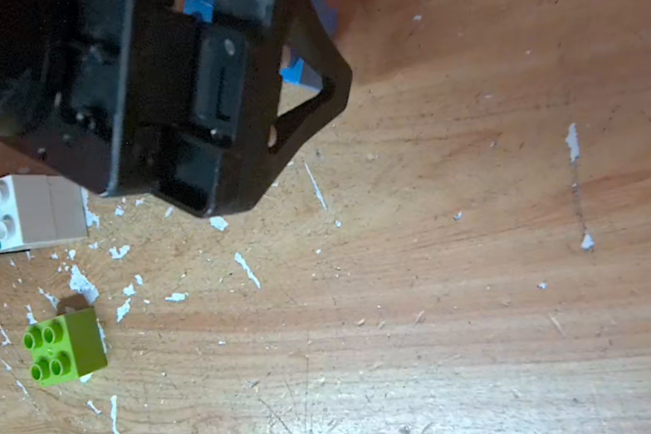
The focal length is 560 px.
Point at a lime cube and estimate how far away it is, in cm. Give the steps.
Position in the image: (67, 344)
Edges: (31, 356), (102, 338)
Apparent size = √((102 − 31)² + (356 − 338)²) = 73 px
Real size ≈ 3.8 cm
Distance = focal length × real size / apparent size = 560 × 3.8 / 73 = 29.2 cm
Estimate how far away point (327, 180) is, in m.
0.242
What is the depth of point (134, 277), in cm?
29.3
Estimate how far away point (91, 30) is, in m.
0.148
